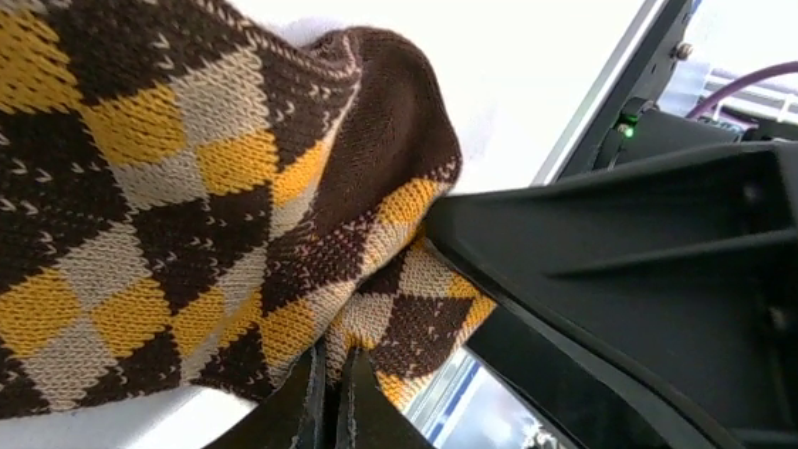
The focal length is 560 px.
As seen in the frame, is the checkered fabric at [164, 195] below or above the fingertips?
above
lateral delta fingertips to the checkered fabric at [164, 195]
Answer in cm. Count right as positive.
-2.6
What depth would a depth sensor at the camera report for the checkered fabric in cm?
8.9
